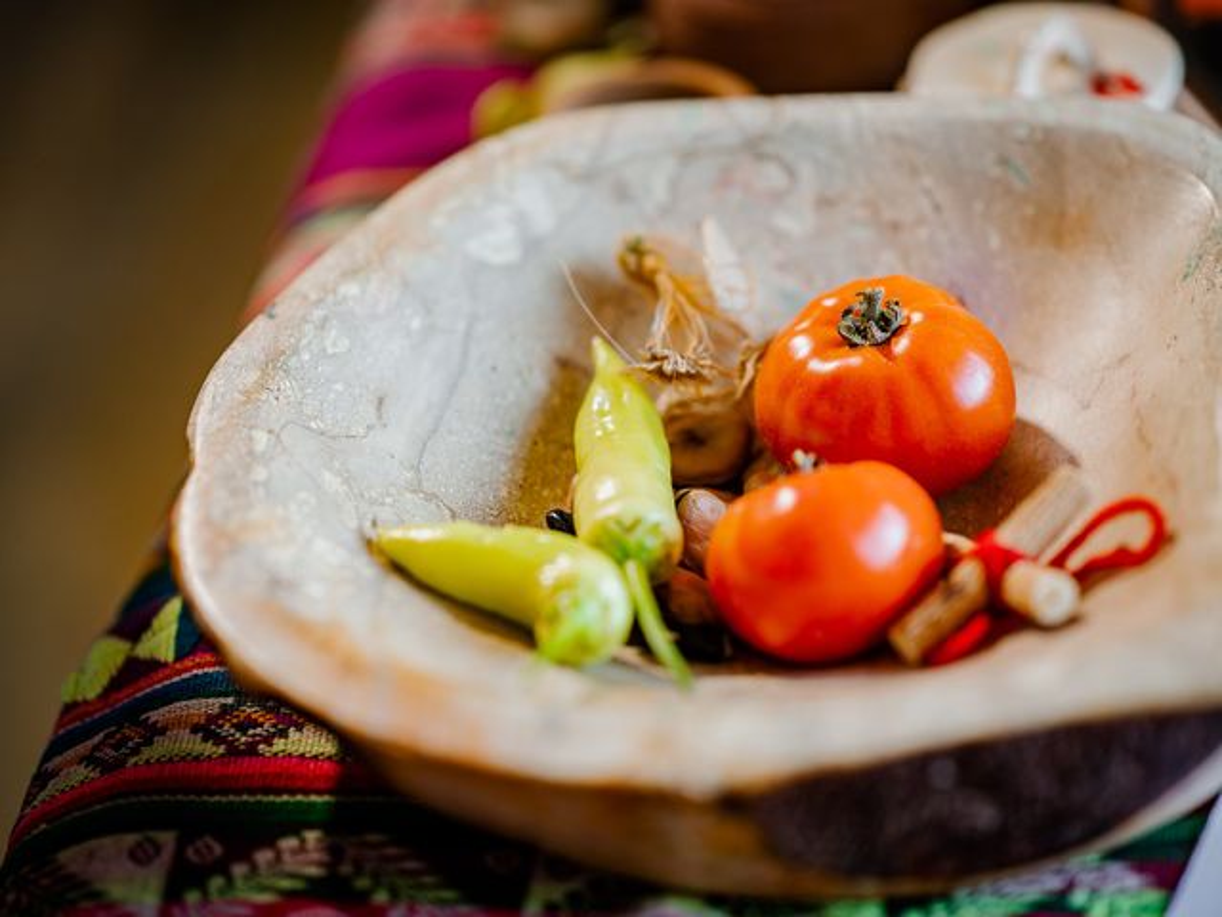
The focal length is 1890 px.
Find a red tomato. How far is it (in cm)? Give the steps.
Location: (888, 383)
Edge pixels: (760, 365), (1012, 400)
Apparent span = sqrt((1012 - 760)^2 + (400 - 365)^2) = 254 px
Actual span: about 7.9 cm
Distance = focal length * actual span / apparent span = 1890 * 7.9 / 254 = 58.8 cm
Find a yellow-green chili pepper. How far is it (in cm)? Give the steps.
Location: (627, 491)
Edge pixels: (596, 339), (680, 682)
Apparent span = sqrt((680 - 596)^2 + (682 - 339)^2) = 353 px
Actual span: about 10.7 cm
Distance = focal length * actual span / apparent span = 1890 * 10.7 / 353 = 57.3 cm
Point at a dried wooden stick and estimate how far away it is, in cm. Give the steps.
Location: (1016, 581)
Edge pixels: (902, 658), (1087, 499)
Apparent span = sqrt((1087 - 902)^2 + (658 - 499)^2) = 244 px
Actual span: about 6.7 cm
Distance = focal length * actual span / apparent span = 1890 * 6.7 / 244 = 51.9 cm
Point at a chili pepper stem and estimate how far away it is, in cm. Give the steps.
Location: (655, 623)
Edge pixels: (627, 560), (682, 686)
Apparent span = sqrt((682 - 627)^2 + (686 - 560)^2) = 137 px
Actual span: about 3.8 cm
Distance = focal length * actual span / apparent span = 1890 * 3.8 / 137 = 52.4 cm
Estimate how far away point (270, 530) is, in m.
0.53
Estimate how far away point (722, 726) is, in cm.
46.1
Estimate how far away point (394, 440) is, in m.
0.60
